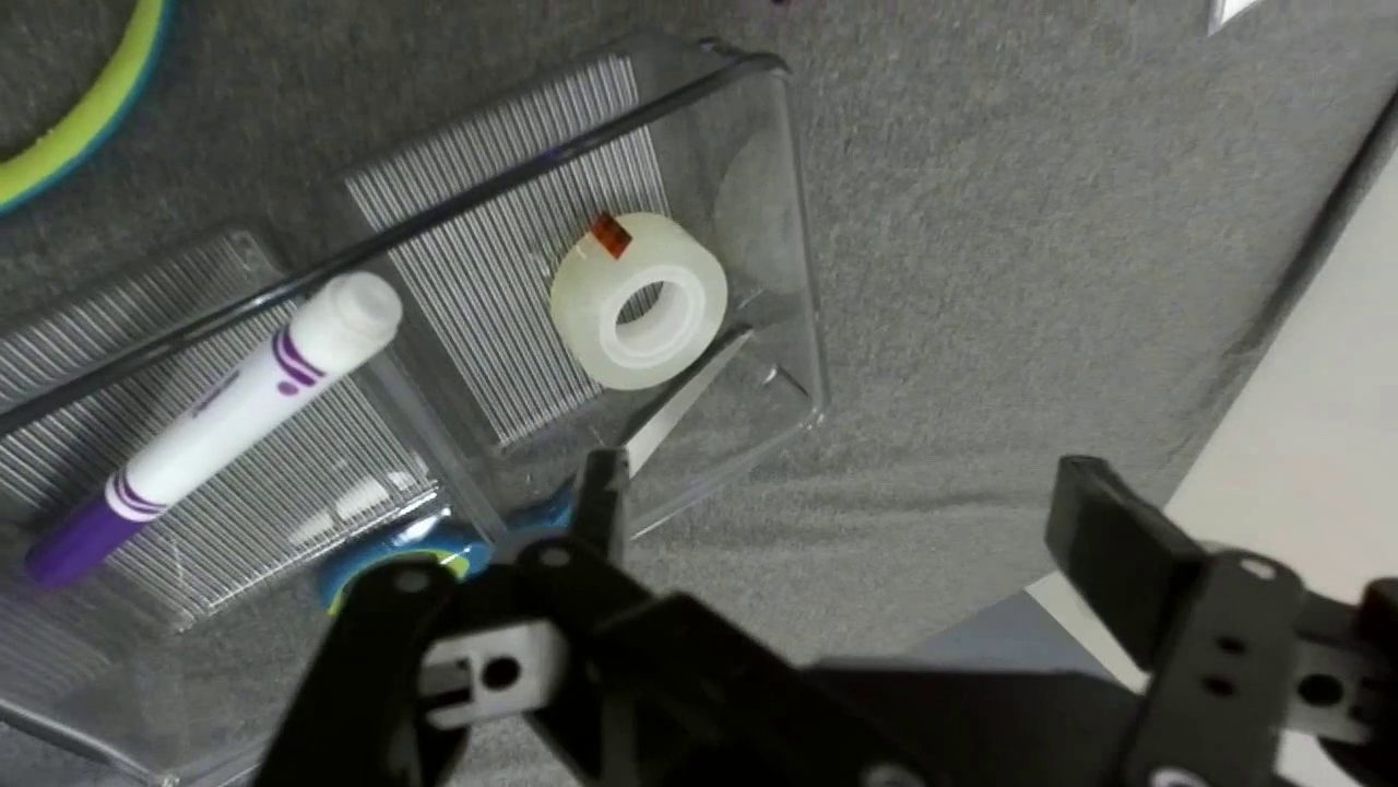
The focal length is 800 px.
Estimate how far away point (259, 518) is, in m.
0.250
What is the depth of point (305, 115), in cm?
18.7
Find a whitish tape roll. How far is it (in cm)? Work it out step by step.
Position in the image: (639, 301)
Edge pixels: (576, 361), (696, 240)
Size in the image = √((696 - 576)² + (361 - 240)²) = 170 px
Actual size ≈ 5.6 cm
Depth = focal length × actual size / size in the image = 800 × 5.6 / 170 = 26.4 cm
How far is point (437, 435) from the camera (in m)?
0.264
